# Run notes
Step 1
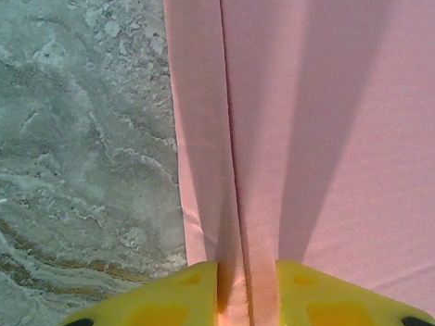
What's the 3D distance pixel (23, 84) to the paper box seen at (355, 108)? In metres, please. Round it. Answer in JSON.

{"answer_m": 0.11}

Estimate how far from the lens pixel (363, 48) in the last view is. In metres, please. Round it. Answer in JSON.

{"answer_m": 0.13}

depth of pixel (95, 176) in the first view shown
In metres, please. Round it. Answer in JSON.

{"answer_m": 0.10}

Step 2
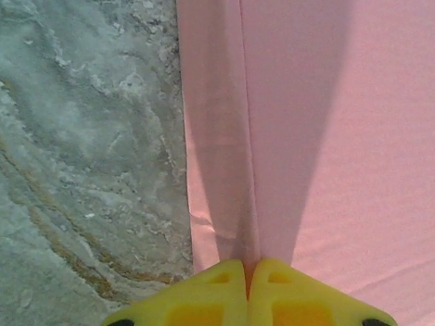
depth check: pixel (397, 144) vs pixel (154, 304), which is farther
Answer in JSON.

{"answer": "pixel (397, 144)"}

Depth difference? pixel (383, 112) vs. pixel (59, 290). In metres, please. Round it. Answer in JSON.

{"answer_m": 0.03}

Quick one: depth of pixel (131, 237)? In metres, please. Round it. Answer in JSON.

{"answer_m": 0.10}

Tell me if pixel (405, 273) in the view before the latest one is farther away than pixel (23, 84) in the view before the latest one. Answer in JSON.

{"answer": true}

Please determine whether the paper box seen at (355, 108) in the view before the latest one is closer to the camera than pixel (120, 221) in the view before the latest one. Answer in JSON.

{"answer": false}

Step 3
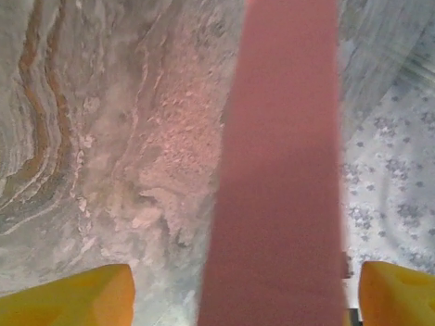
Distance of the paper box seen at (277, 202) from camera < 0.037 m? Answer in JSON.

{"answer": false}

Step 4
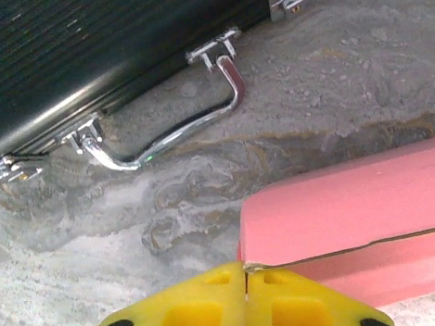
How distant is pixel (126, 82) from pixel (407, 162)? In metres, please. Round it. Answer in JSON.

{"answer_m": 0.15}

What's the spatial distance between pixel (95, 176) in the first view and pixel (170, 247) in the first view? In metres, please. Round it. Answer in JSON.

{"answer_m": 0.03}

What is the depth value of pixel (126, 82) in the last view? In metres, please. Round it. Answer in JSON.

{"answer_m": 0.20}

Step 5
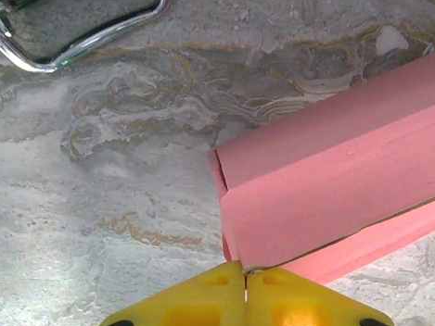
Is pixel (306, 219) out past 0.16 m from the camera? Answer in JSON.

{"answer": false}

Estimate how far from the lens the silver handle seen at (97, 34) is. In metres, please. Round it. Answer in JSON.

{"answer_m": 0.22}

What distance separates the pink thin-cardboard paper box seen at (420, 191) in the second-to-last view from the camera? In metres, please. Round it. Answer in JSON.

{"answer_m": 0.09}

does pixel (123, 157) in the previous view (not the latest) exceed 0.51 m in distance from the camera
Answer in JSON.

{"answer": false}

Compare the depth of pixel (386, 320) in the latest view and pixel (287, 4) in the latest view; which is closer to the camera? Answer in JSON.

{"answer": "pixel (386, 320) in the latest view"}

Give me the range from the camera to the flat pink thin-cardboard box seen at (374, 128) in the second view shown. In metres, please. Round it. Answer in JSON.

{"answer_m": 0.12}

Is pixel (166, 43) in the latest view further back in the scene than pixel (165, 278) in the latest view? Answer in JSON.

{"answer": false}

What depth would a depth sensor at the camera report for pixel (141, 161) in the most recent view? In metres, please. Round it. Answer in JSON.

{"answer_m": 0.25}

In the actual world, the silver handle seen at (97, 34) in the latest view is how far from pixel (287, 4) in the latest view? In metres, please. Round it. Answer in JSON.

{"answer_m": 0.12}

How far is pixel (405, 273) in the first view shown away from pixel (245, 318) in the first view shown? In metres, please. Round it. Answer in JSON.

{"answer_m": 0.08}

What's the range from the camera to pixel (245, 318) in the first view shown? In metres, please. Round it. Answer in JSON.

{"answer_m": 0.11}

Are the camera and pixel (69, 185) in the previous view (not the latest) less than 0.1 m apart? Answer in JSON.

{"answer": false}

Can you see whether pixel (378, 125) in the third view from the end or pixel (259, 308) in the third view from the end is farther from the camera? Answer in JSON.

{"answer": "pixel (378, 125) in the third view from the end"}

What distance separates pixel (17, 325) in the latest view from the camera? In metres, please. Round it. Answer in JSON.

{"answer_m": 0.28}

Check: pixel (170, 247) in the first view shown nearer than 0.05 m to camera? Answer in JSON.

{"answer": false}

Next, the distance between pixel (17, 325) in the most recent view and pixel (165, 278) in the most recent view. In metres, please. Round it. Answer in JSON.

{"answer_m": 0.11}

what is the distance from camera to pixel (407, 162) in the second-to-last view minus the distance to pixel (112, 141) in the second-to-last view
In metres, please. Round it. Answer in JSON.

{"answer_m": -0.16}

